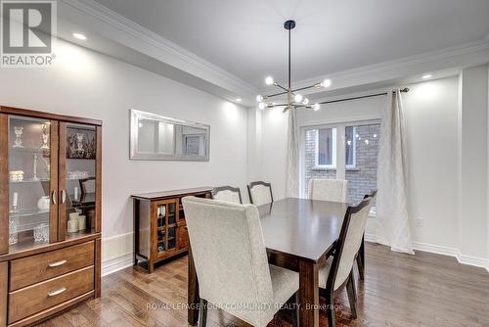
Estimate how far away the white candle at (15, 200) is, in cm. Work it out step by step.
Endpoints: (15, 191), (14, 206)
Real size: about 11.4 cm
Size in the image = sqrt((15 - 14)^2 + (206 - 191)^2) = 15 px
Focal length: about 230 px
Depth = focal length * real size / size in the image = 230 * 11.4 / 15 = 174.8 cm
